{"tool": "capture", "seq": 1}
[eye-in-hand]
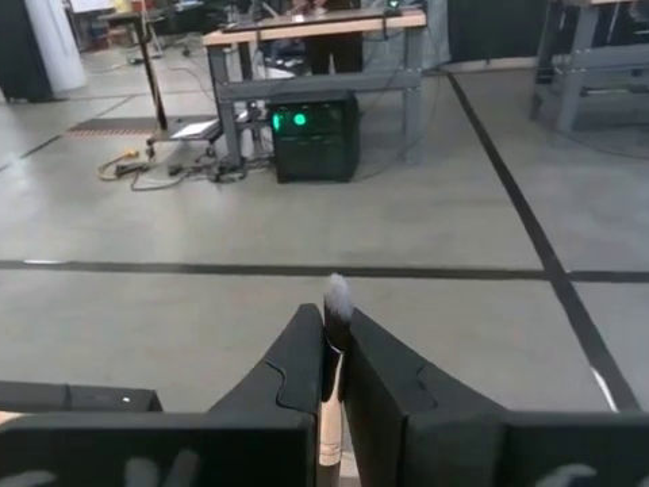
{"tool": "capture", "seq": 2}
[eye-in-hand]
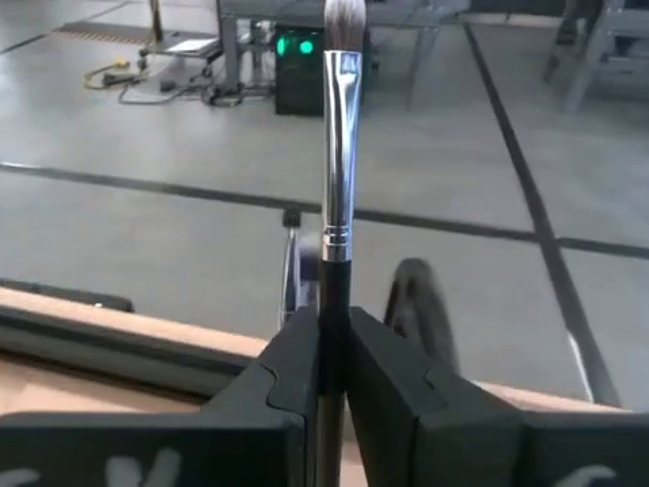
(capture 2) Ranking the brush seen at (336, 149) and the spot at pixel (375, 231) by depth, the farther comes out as the spot at pixel (375, 231).
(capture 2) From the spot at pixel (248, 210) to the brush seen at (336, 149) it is 1.73m.
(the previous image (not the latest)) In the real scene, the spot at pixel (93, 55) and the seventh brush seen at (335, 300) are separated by 6.40m, point to point.
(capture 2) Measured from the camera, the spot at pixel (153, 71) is 2.98m away.
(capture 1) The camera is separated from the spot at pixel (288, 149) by 2.60m.
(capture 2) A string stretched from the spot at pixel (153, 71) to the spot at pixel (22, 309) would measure 3.21m.
